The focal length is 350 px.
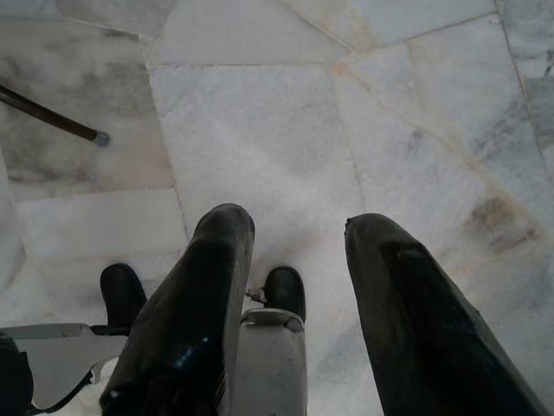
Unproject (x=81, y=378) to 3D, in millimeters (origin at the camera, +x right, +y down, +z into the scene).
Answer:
(-206, 183, 369)

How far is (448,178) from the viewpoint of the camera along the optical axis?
641 mm

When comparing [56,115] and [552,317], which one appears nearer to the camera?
[56,115]

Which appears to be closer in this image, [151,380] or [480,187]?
[151,380]

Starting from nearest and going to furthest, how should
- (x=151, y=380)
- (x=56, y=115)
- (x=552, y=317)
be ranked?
(x=151, y=380) < (x=56, y=115) < (x=552, y=317)

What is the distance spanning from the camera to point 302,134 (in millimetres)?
643

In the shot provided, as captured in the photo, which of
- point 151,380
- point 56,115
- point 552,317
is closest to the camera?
point 151,380

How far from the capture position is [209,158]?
2.121 feet

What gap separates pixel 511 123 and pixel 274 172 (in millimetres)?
443

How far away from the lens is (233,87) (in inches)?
25.35

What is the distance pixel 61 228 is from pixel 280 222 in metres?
0.411

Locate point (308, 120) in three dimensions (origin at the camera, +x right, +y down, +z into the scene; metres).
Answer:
(0.058, -0.153, 0.642)

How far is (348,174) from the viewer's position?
0.642 meters

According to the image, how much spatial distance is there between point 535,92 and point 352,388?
0.638 m

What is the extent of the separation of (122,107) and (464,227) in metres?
0.669

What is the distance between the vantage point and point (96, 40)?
64.6cm

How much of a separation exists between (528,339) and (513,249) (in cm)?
16.9

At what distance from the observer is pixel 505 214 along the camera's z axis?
64.2cm

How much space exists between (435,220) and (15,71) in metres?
0.828

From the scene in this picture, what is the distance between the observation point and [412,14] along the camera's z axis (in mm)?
637

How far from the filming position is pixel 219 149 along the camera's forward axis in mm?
646

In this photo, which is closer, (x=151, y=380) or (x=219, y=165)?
(x=151, y=380)

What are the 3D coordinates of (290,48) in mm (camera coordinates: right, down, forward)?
(25, -285, 641)
